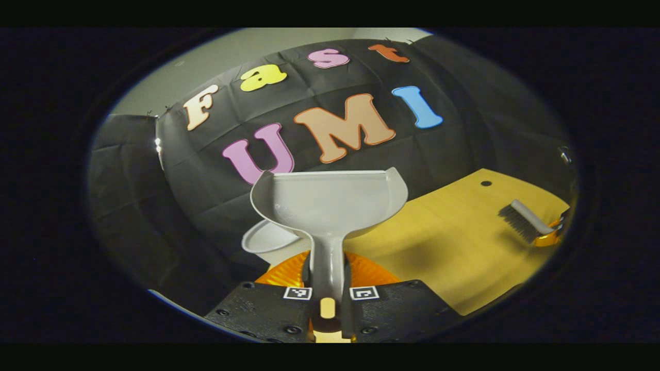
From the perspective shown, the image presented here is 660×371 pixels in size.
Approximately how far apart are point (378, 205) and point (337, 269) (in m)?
0.100

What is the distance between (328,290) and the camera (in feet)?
0.296

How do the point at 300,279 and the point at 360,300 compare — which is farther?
the point at 300,279

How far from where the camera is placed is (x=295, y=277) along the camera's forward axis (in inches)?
3.25

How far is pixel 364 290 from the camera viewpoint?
0.063 meters

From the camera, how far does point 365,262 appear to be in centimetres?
10.2

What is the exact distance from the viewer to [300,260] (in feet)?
0.341

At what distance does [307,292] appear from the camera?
0.062 metres

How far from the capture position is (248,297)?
5.1cm

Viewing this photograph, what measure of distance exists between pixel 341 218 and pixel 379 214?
42mm

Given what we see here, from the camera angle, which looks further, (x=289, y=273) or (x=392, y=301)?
(x=289, y=273)

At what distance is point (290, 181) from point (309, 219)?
0.222ft

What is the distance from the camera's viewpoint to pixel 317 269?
105 mm

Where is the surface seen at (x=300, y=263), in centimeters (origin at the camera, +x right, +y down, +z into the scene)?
(-2.0, 6.0, 10.1)

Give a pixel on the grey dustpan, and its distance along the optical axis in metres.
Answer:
(328, 202), 0.186 metres

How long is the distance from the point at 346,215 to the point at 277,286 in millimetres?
118

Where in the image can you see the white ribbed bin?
[263,242]

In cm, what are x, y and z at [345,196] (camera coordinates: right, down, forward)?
(1.9, 1.3, 19.0)

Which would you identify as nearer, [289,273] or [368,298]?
[368,298]
